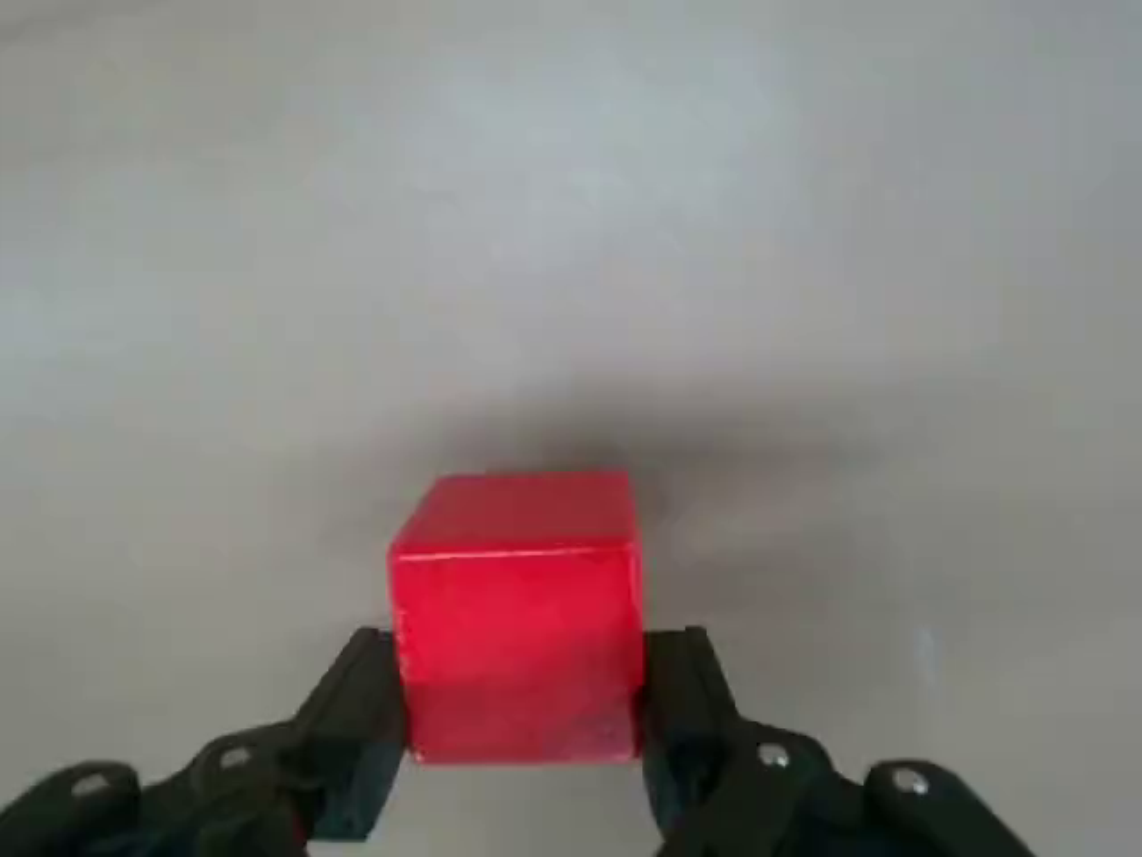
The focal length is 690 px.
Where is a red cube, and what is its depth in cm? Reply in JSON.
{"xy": [513, 566], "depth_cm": 11.8}
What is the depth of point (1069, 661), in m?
0.20
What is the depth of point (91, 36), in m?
0.18
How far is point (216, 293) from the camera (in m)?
0.19
